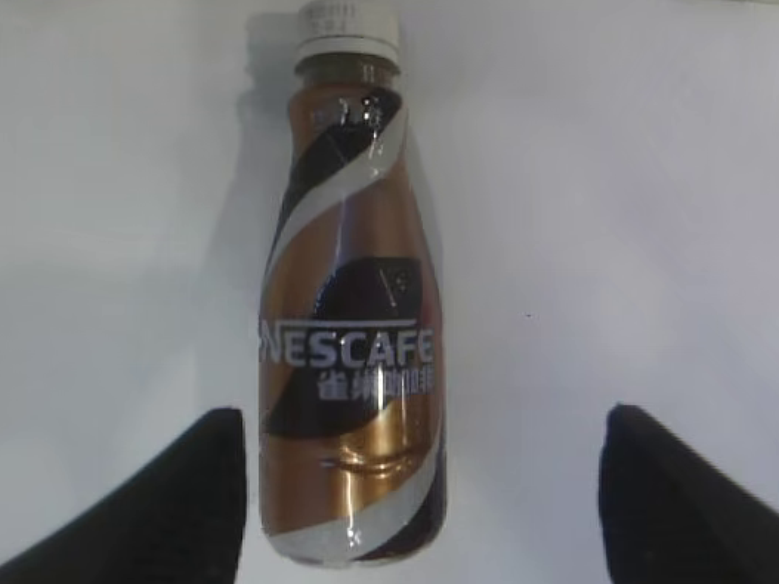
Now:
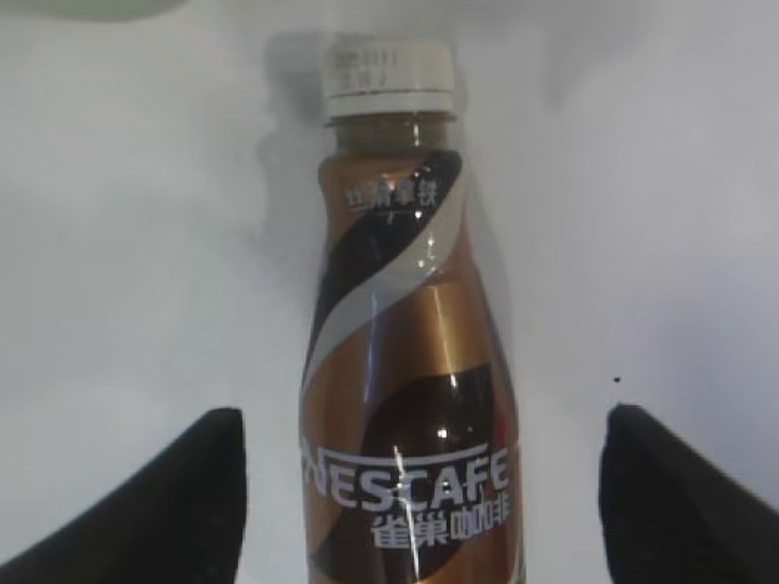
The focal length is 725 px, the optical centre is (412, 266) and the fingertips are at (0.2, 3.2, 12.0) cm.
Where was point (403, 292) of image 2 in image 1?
[354, 188]
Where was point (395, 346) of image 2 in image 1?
[346, 231]
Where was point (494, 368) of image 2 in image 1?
[424, 267]
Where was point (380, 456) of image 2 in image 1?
[328, 319]
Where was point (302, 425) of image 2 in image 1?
[262, 311]
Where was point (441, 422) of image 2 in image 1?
[379, 294]
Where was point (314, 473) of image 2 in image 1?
[270, 348]
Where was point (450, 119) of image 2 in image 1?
[394, 71]
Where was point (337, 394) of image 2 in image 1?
[295, 272]
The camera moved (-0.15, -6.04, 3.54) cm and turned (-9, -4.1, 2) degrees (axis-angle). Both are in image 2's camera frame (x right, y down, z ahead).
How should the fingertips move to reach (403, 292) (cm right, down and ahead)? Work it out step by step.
Match in image 1: (354, 188)
Lens distortion: small
Corrected for the turn = (354, 188) rotated by (9, 4.1, -2) degrees = (400, 72)
Parallax in y = 72 − 292 = -220 px
Pixels from centre = 72 − 266 = -194 px
Depth = (focal length × move down − pixels from centre × move ahead) ÷ parallax = (725 × (-6.04) − (-194) × 3.54) ÷ (-220) = (-4379 − (-686.76)) ÷ (-220) = -3692.24 ÷ (-220) = 16.8 cm
Right of the camera = (x − centre x) × depth ÷ focal length = (403 − 412) × 16.8 ÷ 725 = -0.2 cm
Down from the camera = (y − centre y) × depth ÷ focal length = (292 − 266) × 16.8 ÷ 725 = 0.6 cm
From the fingertips = (right, down, depth) − fingertips = (-0.2, 0.6, 16.8) − (0.2, 3.2, 12.0) = (-0.4, -2.6, 4.8) cm
Between the fingers? no
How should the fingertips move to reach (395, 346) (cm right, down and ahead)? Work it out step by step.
Match in image 1: (346, 231)
Lens distortion: small
Corrected for the turn = (346, 231) rotated by (9, 4.1, -2) degrees = (394, 117)
Parallax in y = 117 − 346 = -229 px
Pixels from centre = 117 − 266 = -149 px
Depth = (focal length × move down − pixels from centre × move ahead) ÷ parallax = (725 × (-6.04) − (-149) × 3.54) ÷ (-229) = (-4379 − (-527.46)) ÷ (-229) = -3851.54 ÷ (-229) = 16.8 cm
Right of the camera = (x − centre x) × depth ÷ focal length = (395 − 412) × 16.8 ÷ 725 = -0.4 cm
Down from the camera = (y − centre y) × depth ÷ focal length = (346 − 266) × 16.8 ÷ 725 = 1.9 cm
From the fingertips = (right, down, depth) − fingertips = (-0.4, 1.9, 16.8) − (0.2, 3.2, 12.0) = (-0.6, -1.3, 4.8) cm
Between the fingers? no
